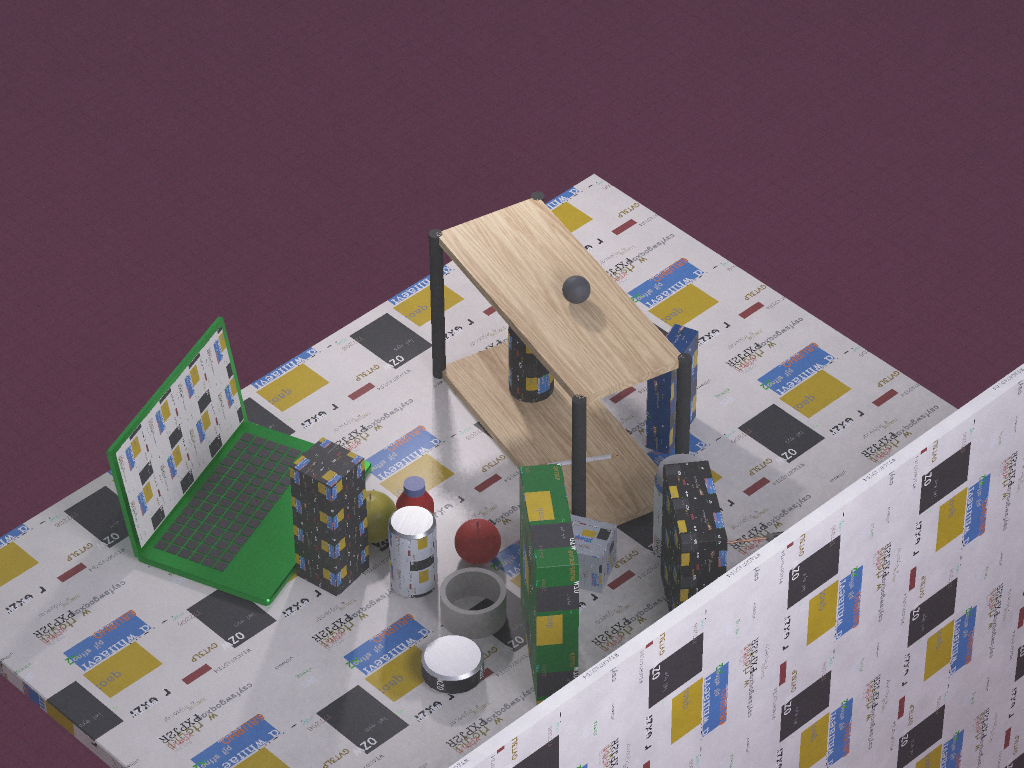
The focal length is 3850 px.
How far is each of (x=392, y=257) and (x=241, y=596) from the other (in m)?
1.611

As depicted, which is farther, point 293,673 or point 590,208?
point 590,208

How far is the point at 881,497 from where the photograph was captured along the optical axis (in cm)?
503.4

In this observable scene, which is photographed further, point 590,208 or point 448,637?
point 590,208

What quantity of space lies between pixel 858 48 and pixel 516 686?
2423 millimetres

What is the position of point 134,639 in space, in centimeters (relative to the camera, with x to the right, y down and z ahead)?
(-51.8, 35.1, 528.1)

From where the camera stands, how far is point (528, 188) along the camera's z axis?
699.2 centimetres

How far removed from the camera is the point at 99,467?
6452mm

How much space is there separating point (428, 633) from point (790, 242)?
180.3cm

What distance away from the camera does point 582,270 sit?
5.436m

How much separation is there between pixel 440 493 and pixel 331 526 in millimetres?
285

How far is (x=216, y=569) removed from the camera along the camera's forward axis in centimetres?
536.4

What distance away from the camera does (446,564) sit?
5.385 meters

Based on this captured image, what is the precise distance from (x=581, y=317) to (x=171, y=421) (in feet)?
1.949

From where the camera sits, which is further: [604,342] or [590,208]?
[590,208]

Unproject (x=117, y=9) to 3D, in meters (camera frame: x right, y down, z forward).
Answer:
(-0.760, -0.721, 7.407)

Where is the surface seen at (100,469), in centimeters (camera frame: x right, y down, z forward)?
(-69.0, 14.3, 644.9)

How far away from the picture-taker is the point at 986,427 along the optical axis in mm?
5145

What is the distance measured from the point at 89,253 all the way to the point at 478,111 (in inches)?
31.53

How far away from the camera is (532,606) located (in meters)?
5.119

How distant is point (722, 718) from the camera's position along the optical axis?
502.6 cm
